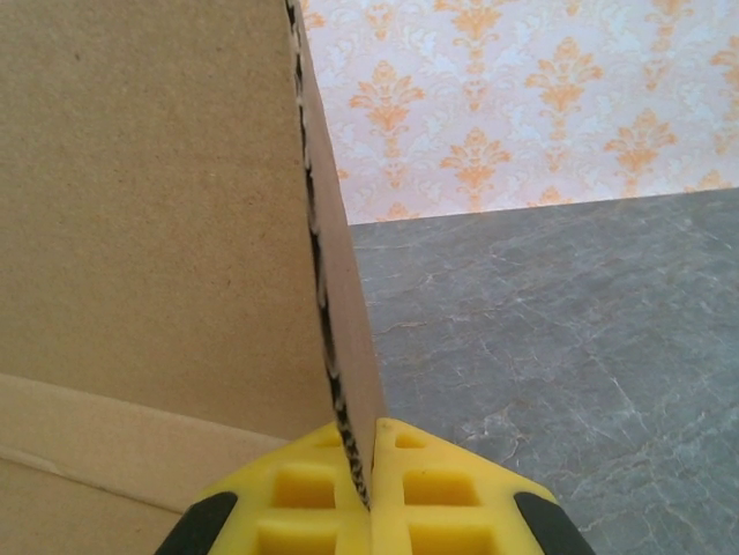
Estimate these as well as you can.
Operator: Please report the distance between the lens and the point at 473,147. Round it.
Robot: 15 inches or so.
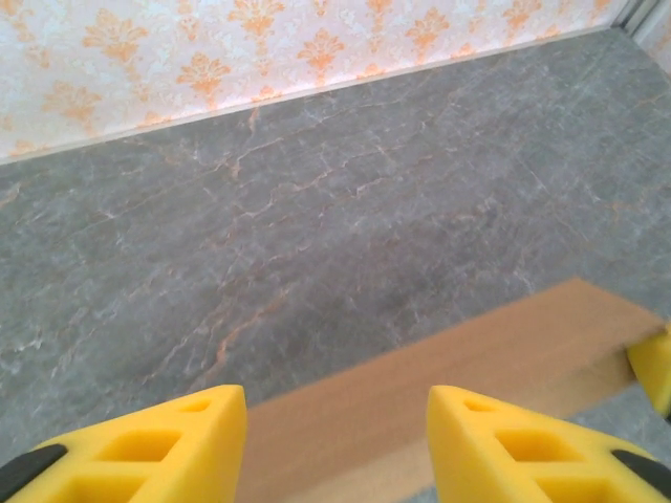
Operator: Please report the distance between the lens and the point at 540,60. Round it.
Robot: 22 inches or so.
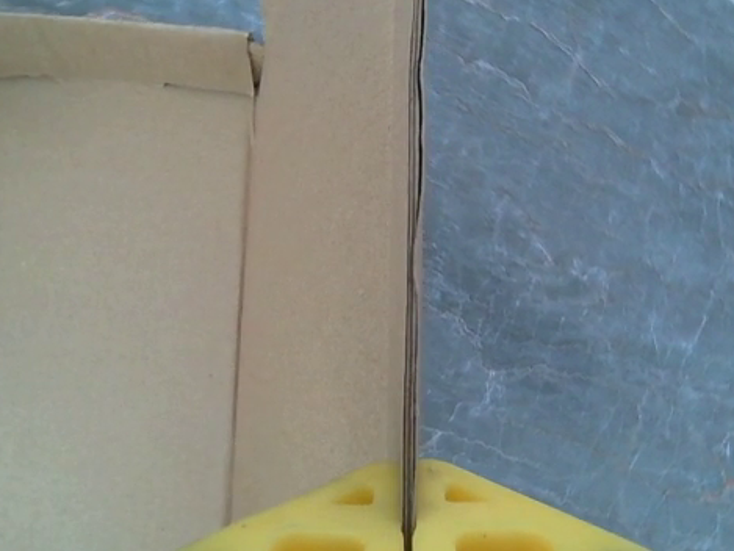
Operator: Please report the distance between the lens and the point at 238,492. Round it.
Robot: 12 inches or so.
